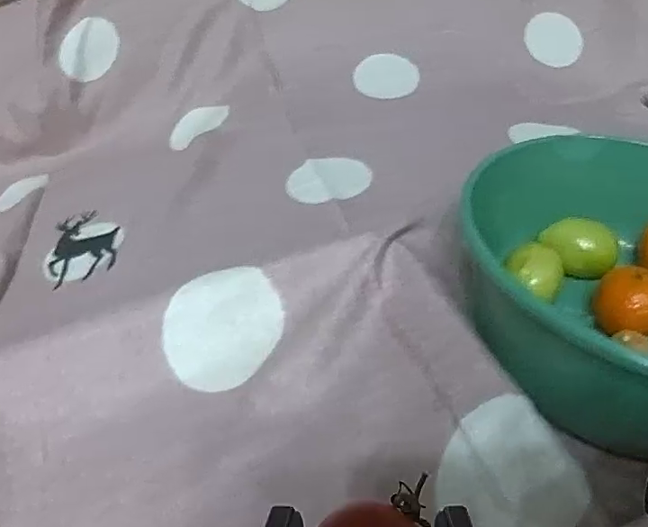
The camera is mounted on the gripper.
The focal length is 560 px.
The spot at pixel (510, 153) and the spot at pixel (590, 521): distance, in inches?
I get 8.0 in.
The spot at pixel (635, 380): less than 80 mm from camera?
no
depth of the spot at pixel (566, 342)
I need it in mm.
187 mm or so.
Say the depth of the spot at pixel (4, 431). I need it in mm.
The depth is 257 mm.
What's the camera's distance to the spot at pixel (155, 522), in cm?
21.9 cm from the camera.
